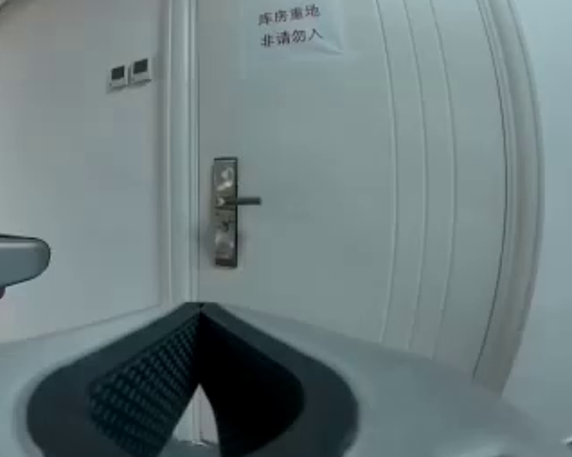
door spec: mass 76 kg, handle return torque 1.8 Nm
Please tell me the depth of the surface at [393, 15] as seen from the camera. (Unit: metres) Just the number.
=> 0.619
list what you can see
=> A white door with a frame, a metal lever handle on a backplate, a paper notice, two small wall panels with dark screens, and dark gripper fingers.
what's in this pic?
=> A gripper's wrist camera looks at a closed white door with a metal handle and a paper notice in Chinese taped near the top.
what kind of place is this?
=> Indoors, facing a door
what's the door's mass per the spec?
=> 76 kg
